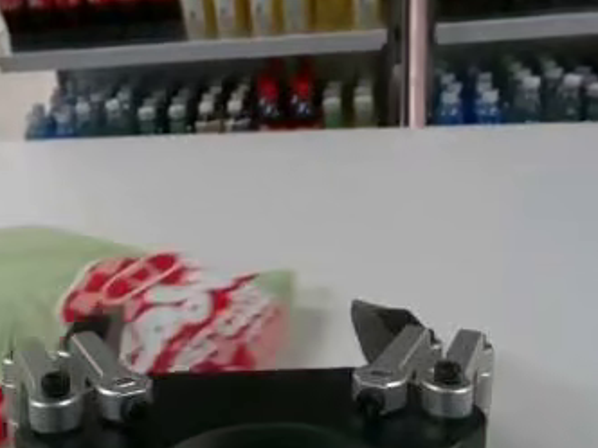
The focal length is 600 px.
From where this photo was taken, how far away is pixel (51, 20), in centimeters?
131.9 centimeters from the camera.
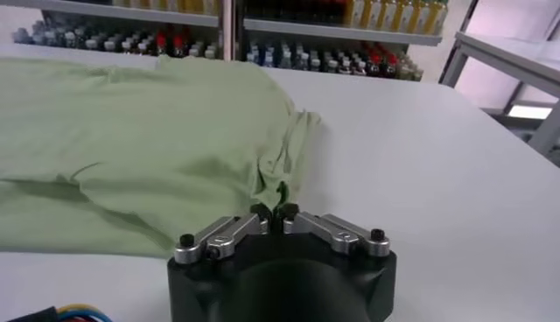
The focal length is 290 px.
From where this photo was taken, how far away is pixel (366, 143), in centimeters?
35.0 centimeters from the camera.
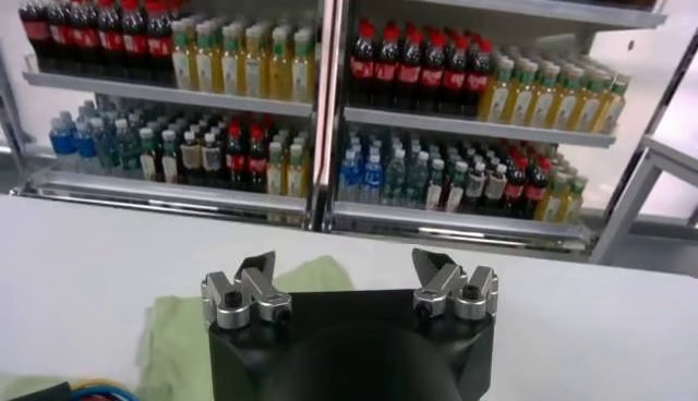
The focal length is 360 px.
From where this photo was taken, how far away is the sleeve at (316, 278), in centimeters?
33.7 centimeters from the camera.
